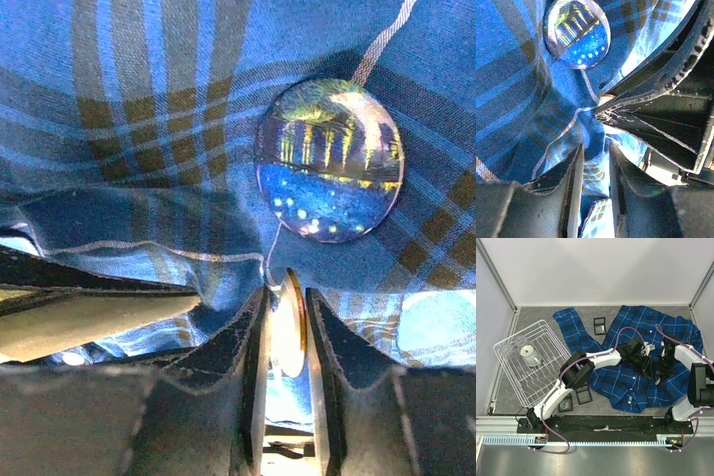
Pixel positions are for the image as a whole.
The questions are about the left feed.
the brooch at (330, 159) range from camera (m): 0.100
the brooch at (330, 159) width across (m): 0.040
